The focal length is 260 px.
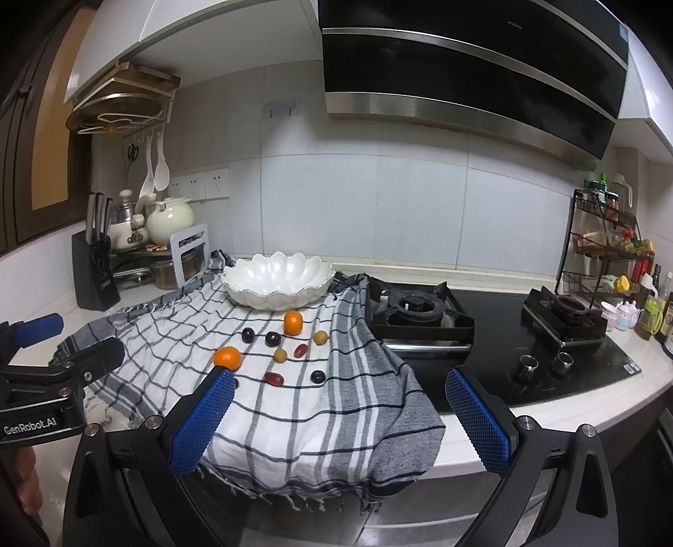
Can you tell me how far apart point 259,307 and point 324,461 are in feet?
1.197

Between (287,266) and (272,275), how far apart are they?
0.054 metres

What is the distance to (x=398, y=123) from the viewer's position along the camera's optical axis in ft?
1.943

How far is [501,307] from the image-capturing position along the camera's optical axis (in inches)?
23.61

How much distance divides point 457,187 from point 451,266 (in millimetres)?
239

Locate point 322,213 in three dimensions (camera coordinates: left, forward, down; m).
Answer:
(0.050, 0.717, -0.216)

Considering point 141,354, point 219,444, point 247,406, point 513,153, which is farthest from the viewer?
point 513,153

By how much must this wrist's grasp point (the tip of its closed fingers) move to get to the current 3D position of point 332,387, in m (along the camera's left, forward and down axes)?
(0.012, 0.217, 0.101)

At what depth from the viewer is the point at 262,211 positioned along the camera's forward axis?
28.58 inches

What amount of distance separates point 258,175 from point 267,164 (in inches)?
1.66

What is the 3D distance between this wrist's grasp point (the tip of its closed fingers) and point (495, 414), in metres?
0.079

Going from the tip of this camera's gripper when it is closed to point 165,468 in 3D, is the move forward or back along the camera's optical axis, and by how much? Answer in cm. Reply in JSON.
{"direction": "back", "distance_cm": 8.3}

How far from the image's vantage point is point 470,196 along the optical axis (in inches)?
25.70

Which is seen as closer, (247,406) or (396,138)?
(247,406)

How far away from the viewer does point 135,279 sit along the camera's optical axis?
0.732 meters

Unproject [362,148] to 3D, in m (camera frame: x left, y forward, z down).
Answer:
(-0.060, 0.631, -0.384)

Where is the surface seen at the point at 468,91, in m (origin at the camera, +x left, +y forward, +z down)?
(-0.306, 0.428, -0.472)

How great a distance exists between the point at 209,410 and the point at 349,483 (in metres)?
0.255

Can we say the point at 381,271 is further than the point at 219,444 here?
Yes

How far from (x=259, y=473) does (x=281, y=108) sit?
823mm

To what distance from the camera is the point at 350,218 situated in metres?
0.716

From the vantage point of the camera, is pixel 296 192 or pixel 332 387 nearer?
pixel 332 387

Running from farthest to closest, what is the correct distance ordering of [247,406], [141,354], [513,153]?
[513,153] → [141,354] → [247,406]

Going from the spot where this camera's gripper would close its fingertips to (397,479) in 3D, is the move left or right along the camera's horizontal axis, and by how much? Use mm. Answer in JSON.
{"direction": "right", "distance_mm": 64}

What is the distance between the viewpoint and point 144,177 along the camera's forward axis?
2.091 ft

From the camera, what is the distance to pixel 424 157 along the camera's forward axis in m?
0.624

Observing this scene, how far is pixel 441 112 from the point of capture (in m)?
0.482
